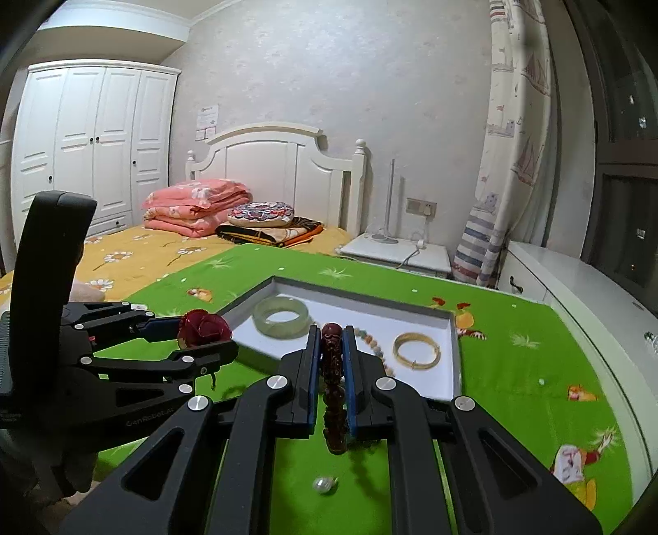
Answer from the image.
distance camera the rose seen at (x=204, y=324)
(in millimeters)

163

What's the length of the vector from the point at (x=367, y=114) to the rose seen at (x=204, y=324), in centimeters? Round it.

151

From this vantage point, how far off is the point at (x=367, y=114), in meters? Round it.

1.28

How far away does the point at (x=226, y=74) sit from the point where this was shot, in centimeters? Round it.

149

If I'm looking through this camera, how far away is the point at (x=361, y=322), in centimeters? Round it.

36

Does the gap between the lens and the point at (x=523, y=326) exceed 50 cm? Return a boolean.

False

